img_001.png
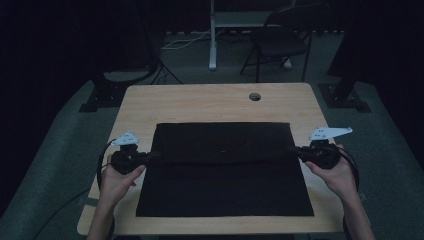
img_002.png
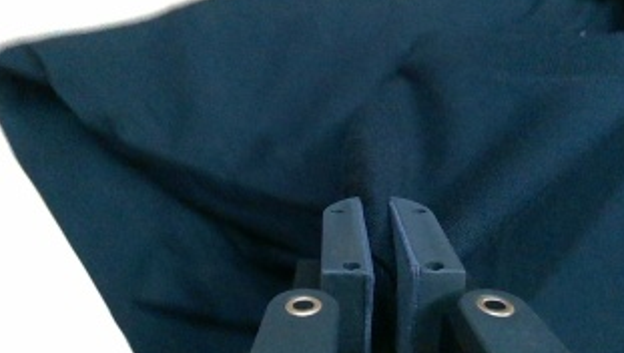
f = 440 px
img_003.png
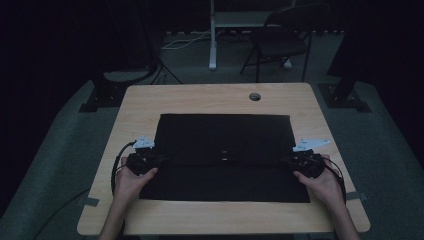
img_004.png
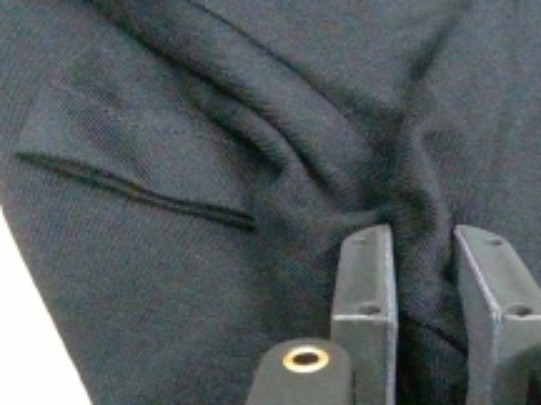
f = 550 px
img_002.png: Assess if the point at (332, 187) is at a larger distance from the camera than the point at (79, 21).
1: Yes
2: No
2
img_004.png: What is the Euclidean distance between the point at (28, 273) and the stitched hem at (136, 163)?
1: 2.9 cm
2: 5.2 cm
1
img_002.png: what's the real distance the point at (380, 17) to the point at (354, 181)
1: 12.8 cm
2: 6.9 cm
1
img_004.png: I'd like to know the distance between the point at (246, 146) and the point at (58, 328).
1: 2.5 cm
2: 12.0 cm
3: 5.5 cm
3
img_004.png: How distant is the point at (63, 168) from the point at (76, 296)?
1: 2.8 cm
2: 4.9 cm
1
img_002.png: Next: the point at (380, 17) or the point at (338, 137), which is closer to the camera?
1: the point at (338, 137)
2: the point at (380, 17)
1
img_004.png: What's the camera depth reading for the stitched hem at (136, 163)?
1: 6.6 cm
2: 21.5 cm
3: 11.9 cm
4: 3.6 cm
3
